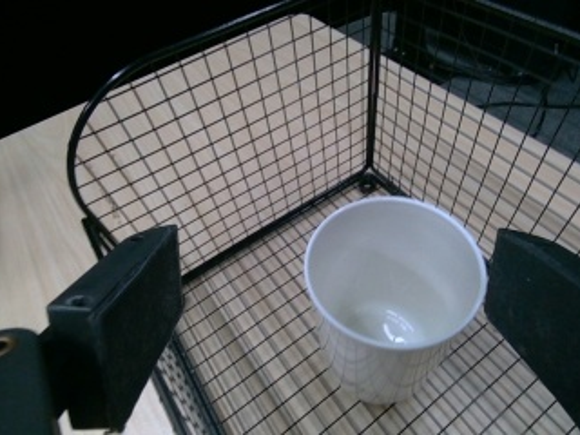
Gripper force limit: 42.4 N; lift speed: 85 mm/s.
(1) I'm checking: the spot at (425,196) further than 70 cm from the camera?
Solution: no
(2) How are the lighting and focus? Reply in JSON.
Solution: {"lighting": "dim, with a dark background", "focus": "slightly soft"}
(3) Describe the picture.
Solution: An open white cup stands in a black wire mesh basket on a light wood-grain surface, with dark gripper jaws on either side.
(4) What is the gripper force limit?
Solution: 42.4 N
(5) Work out how far the cup at (392,290) is from the camera's viewpoint. Tell me briefly.
Solution: 23.6 cm, roughly.
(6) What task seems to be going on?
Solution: The gripper seems to be picking up or placing a white cup in a black wire basket.
